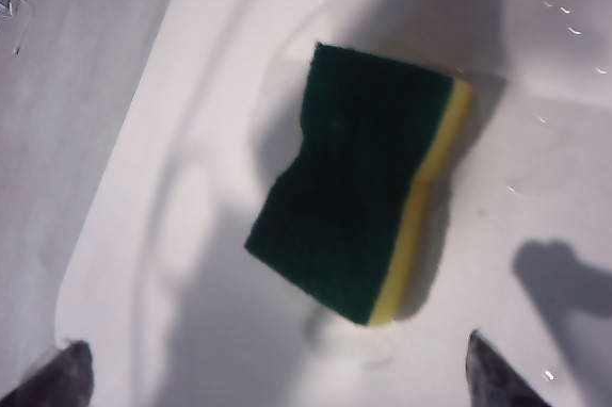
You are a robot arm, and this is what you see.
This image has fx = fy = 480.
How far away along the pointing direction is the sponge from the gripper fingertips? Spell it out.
ten centimetres
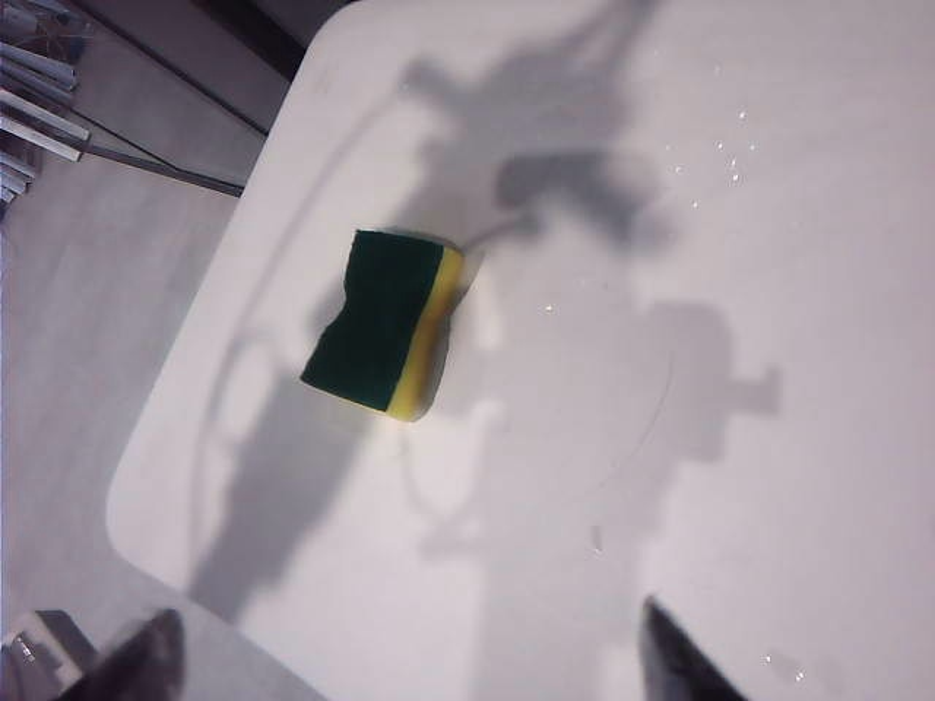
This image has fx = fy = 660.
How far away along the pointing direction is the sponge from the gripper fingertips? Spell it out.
twenty-eight centimetres
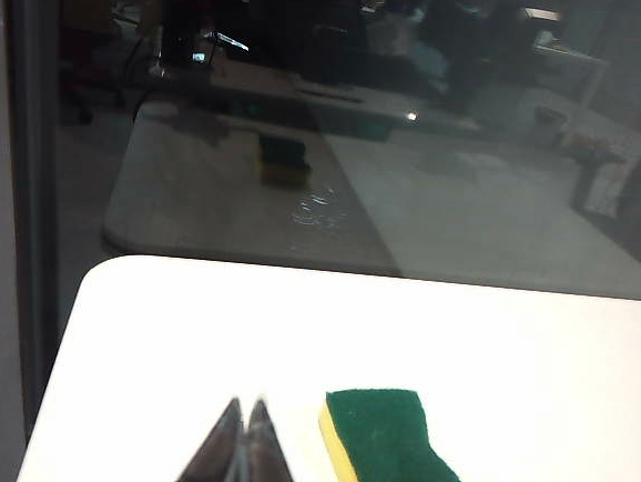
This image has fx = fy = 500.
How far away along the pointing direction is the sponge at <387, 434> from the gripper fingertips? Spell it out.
fifteen centimetres
